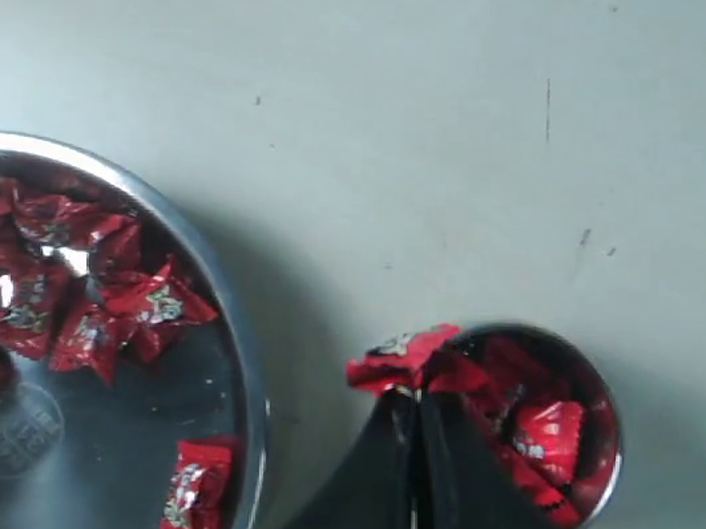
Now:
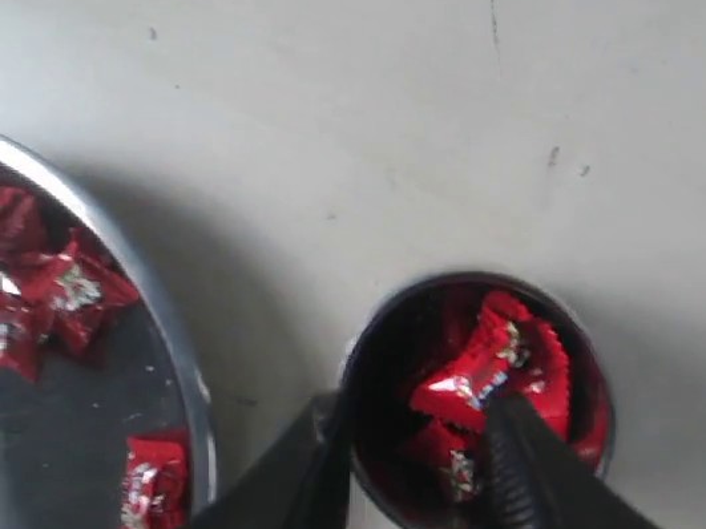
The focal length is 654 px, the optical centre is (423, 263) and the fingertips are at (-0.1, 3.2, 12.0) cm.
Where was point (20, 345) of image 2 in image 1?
[103, 349]
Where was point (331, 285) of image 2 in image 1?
[380, 324]
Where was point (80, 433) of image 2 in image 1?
[136, 433]
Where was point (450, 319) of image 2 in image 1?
[488, 361]
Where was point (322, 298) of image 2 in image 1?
[370, 334]
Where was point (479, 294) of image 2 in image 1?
[514, 343]
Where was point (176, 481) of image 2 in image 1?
[219, 482]
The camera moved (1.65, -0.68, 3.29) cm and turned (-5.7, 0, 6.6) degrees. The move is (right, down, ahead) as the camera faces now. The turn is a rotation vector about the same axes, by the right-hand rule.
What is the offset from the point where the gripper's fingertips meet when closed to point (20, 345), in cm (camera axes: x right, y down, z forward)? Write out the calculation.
Same point in image 1: (103, 349)
Lens distortion: small
Without the rotation = (103, 349) rotated by (5.7, 0, -6.6) degrees = (115, 319)
Shift in x = 115 - 20 = 95 px
Pixels from centre = 115 - 423 = -308 px
Depth = (focal length * move right - pixels from centre * move ahead) / shift = (654 * 1.65 - (-308) * 3.29) / 95 = (1079.1 - (-1013.32)) / 95 = 2092.42 / 95 = 22.0 cm
Right of the camera ~ -13.4 cm
Down from the camera ~ 2.7 cm
From the fingertips = (right, down, depth) - fingertips = (-13.4, 2.7, 22.0) - (-0.1, 3.2, 12.0) = (-13.3, -0.5, 10.0) cm
Between the fingers? no
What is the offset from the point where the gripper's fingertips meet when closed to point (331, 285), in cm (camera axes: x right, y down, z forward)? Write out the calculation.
Same point in image 1: (380, 324)
Lens distortion: small
Without the rotation = (380, 324) rotated by (5.7, 0, -6.6) degrees = (384, 263)
Shift in x = 384 - 331 = 53 px
Pixels from centre = 384 - 423 = -39 px
Depth = (focal length * move right - pixels from centre * move ahead) / shift = (654 * 1.65 - (-39) * 3.29) / 53 = (1079.1 - (-128.31)) / 53 = 1207.41 / 53 = 22.8 cm
Right of the camera = (x - centre x) * depth / focal length = (331 - 423) * 22.8 / 654 = -3.2 cm
Down from the camera = (y - centre y) * depth / focal length = (285 - 263) * 22.8 / 654 = 0.8 cm
From the fingertips = (right, down, depth) - fingertips = (-3.2, 0.8, 22.8) - (-0.1, 3.2, 12.0) = (-3.1, -2.4, 10.8) cm
Between the fingers? no
